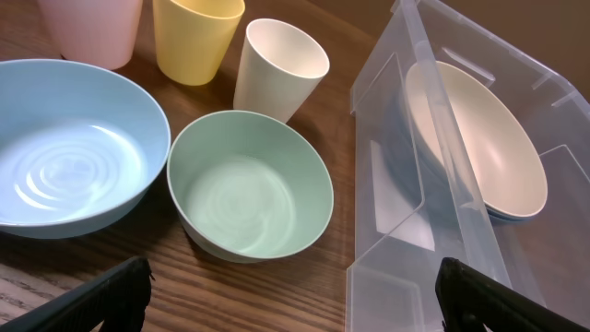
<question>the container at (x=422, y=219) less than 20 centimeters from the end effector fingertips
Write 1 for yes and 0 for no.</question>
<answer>1</answer>
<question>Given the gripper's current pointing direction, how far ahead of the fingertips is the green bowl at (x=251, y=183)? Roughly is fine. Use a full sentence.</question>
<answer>The green bowl at (x=251, y=183) lies ahead of the gripper tips, along the gripper axis, by 15 centimeters.</answer>
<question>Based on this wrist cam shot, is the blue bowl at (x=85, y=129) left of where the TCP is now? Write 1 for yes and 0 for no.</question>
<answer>1</answer>
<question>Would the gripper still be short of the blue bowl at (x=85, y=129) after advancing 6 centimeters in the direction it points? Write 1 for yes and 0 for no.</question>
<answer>1</answer>
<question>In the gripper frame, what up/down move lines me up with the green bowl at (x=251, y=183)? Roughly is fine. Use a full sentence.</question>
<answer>For the arm to point straight at the green bowl at (x=251, y=183), its up/down shift in the end effector's frame is 5 centimeters down.</answer>
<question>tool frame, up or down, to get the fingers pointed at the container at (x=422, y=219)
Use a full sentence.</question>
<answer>In the gripper's frame, pointing straight at the container at (x=422, y=219) requires the gripper to move down.</answer>
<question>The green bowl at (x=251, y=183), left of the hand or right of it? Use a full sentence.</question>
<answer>Relative to the gripper, the green bowl at (x=251, y=183) is on the left.</answer>
